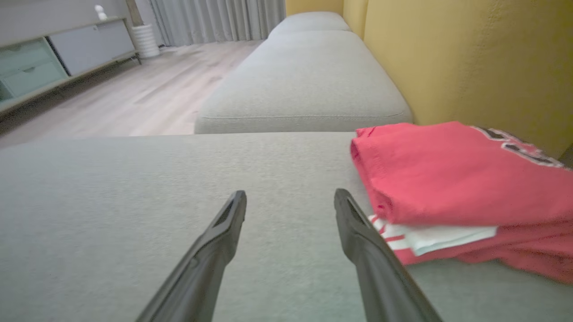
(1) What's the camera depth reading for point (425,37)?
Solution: 49.6 cm.
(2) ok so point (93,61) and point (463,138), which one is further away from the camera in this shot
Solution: Point (93,61).
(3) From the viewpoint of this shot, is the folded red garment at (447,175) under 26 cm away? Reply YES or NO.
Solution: YES.
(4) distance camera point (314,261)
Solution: 18.9 cm.
